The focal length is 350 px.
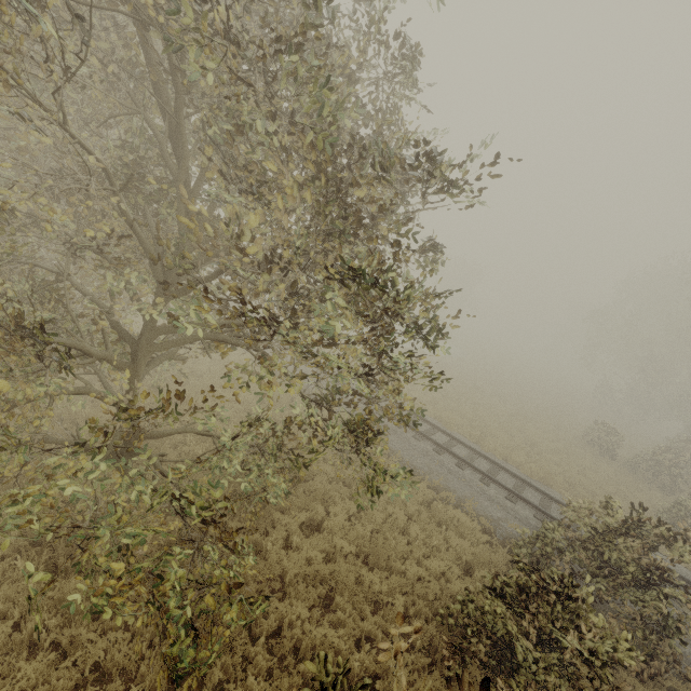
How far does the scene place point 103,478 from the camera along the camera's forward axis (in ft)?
13.1

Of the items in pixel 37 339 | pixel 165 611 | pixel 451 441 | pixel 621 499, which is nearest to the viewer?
pixel 37 339

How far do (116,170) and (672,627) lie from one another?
43.2 ft

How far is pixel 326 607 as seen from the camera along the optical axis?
23.7ft

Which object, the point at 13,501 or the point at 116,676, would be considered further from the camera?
the point at 116,676

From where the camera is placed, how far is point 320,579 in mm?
7574

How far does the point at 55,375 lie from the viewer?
15.2ft

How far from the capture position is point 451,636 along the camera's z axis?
7.40 meters

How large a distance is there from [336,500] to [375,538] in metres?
1.43

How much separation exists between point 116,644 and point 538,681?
670 cm

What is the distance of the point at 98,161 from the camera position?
4504 mm

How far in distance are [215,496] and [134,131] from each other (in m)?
5.69

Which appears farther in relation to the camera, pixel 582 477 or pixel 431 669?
pixel 582 477

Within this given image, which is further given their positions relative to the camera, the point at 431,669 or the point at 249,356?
the point at 249,356

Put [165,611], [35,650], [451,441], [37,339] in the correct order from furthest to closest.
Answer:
[451,441]
[35,650]
[165,611]
[37,339]

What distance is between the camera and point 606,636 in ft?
17.5

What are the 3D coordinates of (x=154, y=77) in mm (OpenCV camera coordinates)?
(-2592, -3649, 4699)

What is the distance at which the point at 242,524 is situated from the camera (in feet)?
26.3

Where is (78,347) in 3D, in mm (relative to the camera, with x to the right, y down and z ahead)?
(-3964, 24, 5125)

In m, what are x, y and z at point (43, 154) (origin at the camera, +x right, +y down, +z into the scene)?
(-5.56, -3.51, 6.37)

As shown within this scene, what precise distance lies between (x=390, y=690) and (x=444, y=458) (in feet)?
27.8

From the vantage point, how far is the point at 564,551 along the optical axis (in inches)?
369
